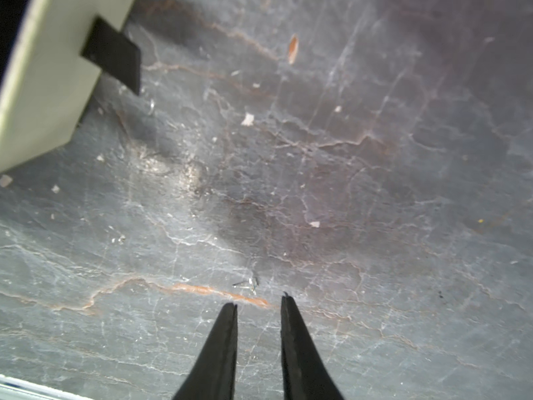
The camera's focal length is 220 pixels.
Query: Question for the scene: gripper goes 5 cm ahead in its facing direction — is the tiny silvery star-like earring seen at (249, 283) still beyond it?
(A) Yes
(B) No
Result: B
